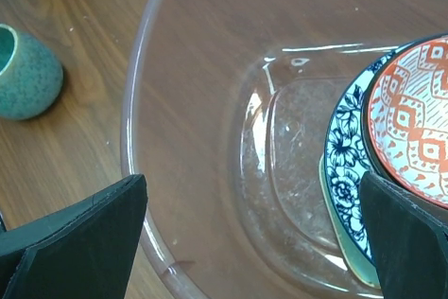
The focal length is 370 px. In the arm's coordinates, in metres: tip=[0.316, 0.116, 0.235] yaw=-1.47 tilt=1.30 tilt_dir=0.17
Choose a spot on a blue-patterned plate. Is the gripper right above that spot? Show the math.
Blue-patterned plate: pixel (347, 164)
Where the gripper would land: (305, 249)
Offset right in the picture ≈ 0.043 m
Offset up in the picture ≈ 0.055 m
Picture right, in the arm's axes = (cos(yaw), sin(yaw)) = (cos(-1.47), sin(-1.47)) = (0.101, -0.995)
Picture up, in the arm's axes = (-sin(yaw), cos(yaw)) = (0.995, 0.101)
Move = offset right × picture right + offset up × picture up = 0.043 × (0.101, -0.995) + 0.055 × (0.995, 0.101) = (0.059, -0.037) m
Goal = tip + move = (0.316, 0.116) + (0.059, -0.037) = (0.375, 0.079) m
Length of the move = √(0.059² + (-0.037)²) = 0.070 m
Lined up (within 0.02 m)? 0.070 ≥ 0.02, so no
